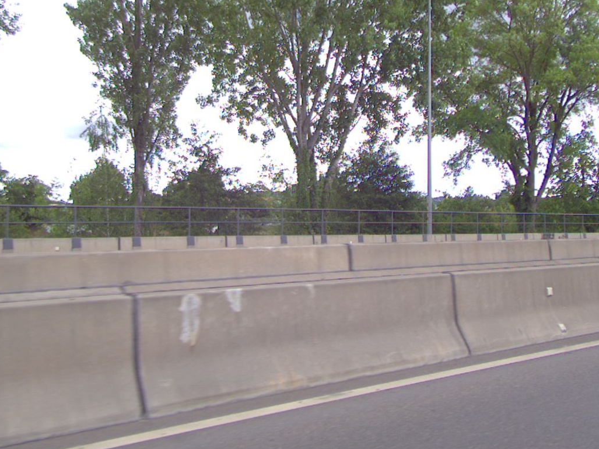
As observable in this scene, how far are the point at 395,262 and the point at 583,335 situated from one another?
102 inches

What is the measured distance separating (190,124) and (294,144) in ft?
18.1

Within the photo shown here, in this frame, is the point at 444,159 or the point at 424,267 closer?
the point at 424,267

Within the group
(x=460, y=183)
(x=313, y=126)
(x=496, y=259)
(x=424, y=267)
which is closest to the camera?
(x=424, y=267)

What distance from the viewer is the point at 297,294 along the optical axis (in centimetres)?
501

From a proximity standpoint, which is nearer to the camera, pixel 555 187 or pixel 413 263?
pixel 413 263

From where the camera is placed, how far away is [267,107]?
2756 cm

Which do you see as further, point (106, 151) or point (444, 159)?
point (444, 159)

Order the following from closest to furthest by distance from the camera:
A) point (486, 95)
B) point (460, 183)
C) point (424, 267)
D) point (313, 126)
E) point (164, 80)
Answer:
point (424, 267), point (164, 80), point (313, 126), point (486, 95), point (460, 183)

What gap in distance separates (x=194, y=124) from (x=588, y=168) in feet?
106

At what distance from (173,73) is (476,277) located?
683 inches

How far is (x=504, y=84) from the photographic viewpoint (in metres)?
36.6

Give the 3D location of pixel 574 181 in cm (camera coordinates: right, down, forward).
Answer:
(2076, -320, 4556)

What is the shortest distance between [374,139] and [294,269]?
26228 mm

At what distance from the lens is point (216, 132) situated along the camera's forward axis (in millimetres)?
27758

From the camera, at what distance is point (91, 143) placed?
2419 cm

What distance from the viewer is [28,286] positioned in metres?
3.92

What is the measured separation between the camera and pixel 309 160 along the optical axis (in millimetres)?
26591

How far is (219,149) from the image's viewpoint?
88.2 ft

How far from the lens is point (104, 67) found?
780 inches

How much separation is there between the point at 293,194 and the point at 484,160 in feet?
43.4

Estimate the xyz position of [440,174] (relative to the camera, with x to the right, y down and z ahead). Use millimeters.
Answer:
(10144, -3503, 42709)

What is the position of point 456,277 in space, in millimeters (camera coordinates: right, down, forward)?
(1659, 540, 6326)
